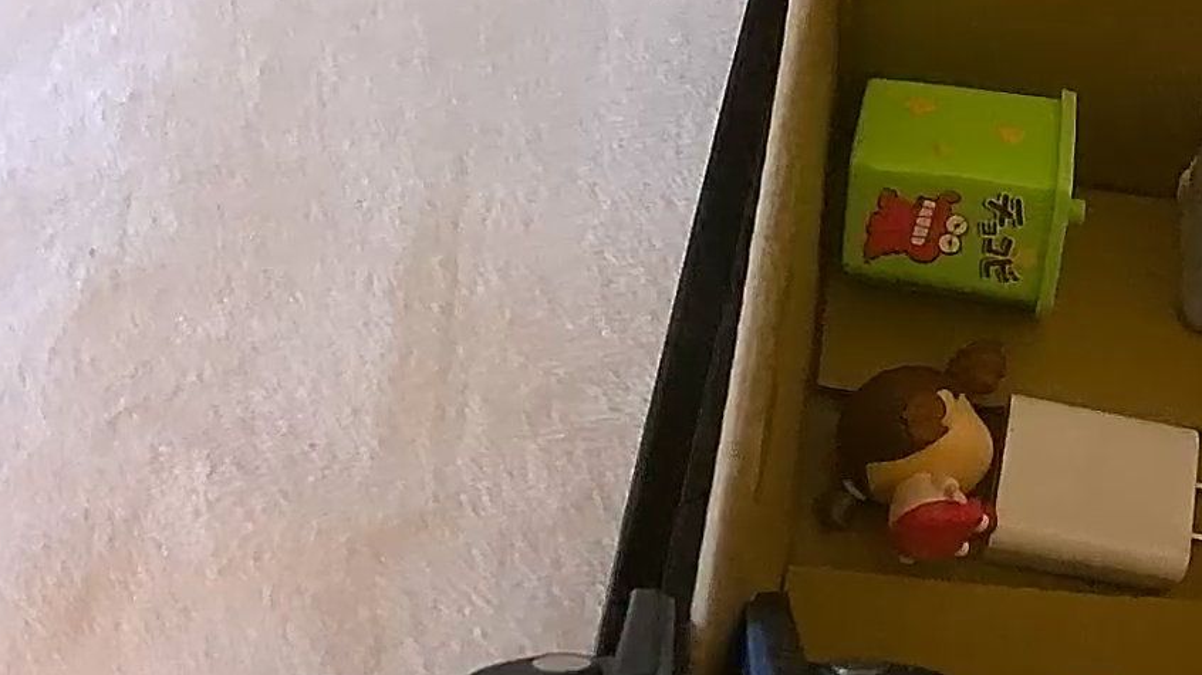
If you push the white charger toward the centre of the photo, on which side of it are you, right or left?
=> right
The brown-haired doll sits toward which compass direction, east or west, if this photo was taken with the camera level and looking north?
=> east
